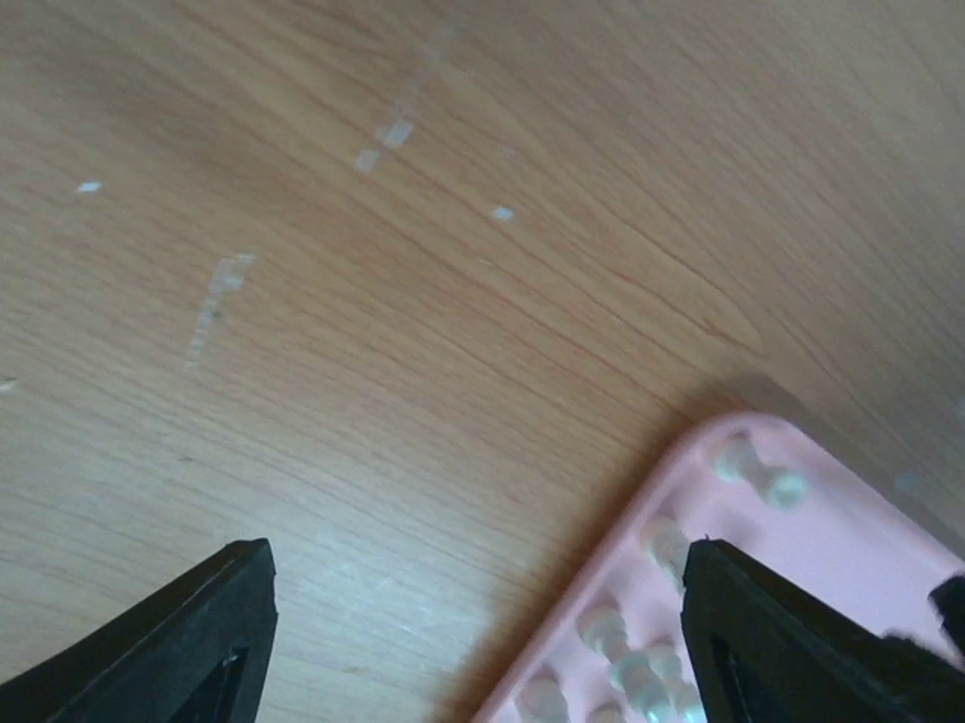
(1) How far ahead, along the approach direction, is the pink tray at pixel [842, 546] from the gripper fingers? Roughly is fine.
Solution: around 11 cm
(2) sideways move needed to align with the pink tray? Roughly is fine.
Solution: right 15 cm
